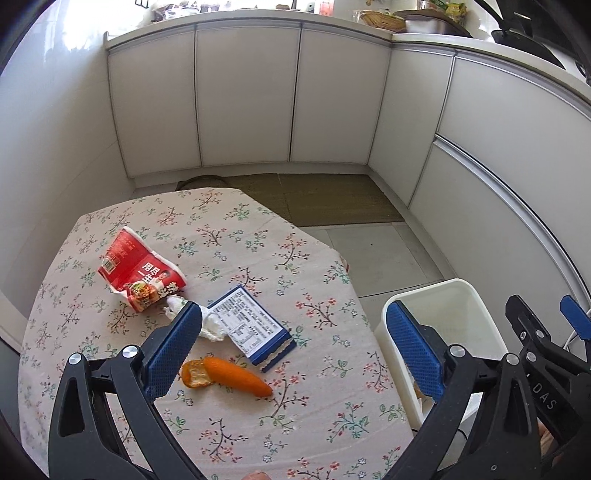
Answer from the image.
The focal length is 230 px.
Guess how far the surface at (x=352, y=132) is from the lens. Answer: Around 950 millimeters.
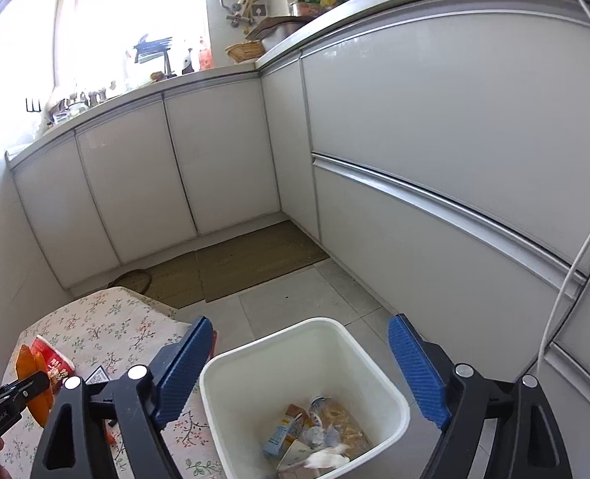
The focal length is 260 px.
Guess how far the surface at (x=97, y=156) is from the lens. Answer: Around 755 millimeters.
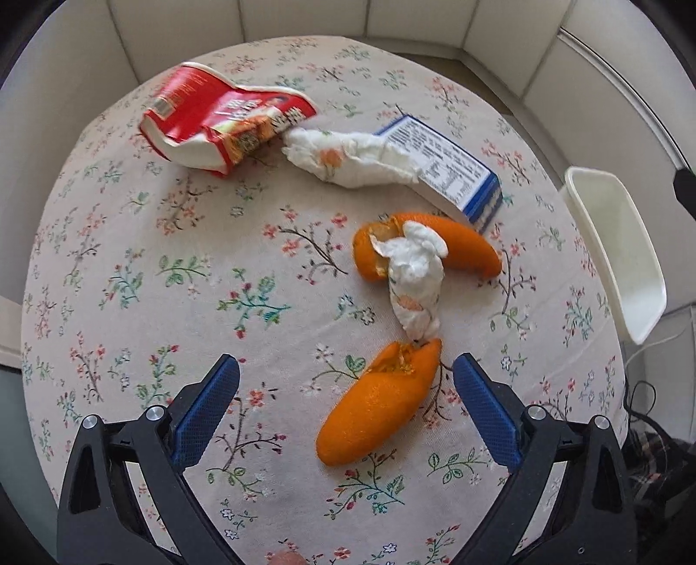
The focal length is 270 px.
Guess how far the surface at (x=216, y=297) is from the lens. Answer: Around 149 millimeters.
